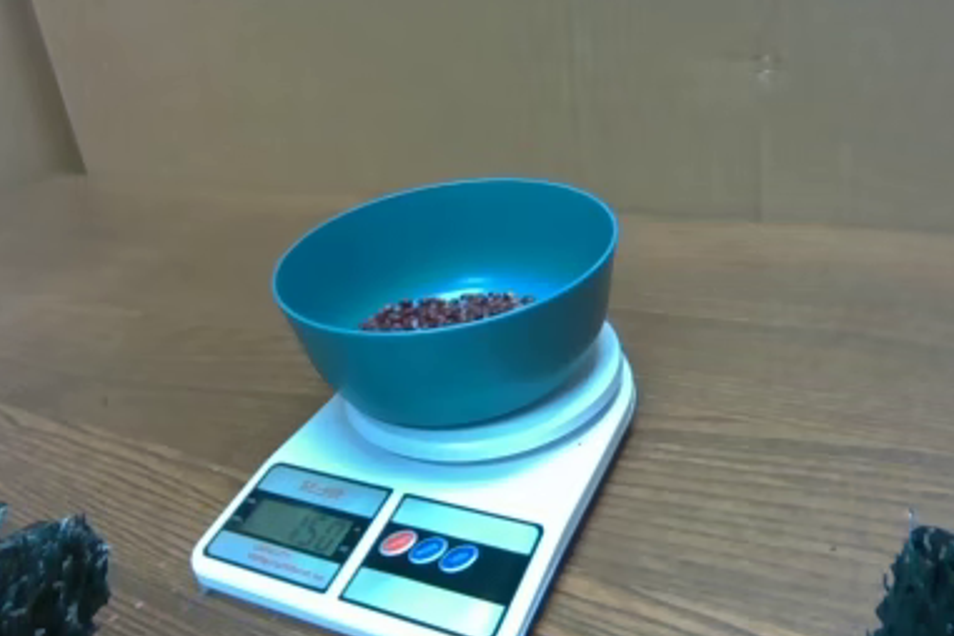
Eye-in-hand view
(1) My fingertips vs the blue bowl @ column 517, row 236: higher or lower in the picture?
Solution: Lower.
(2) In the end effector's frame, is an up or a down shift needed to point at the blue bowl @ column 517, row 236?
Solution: Down.
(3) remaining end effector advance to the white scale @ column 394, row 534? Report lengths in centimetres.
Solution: Approximately 19.1 cm.
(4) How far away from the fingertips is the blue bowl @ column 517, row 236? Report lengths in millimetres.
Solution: Approximately 372 mm.
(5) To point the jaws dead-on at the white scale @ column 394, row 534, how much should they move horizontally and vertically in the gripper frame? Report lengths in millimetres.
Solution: 46 mm to the left; 171 mm down.
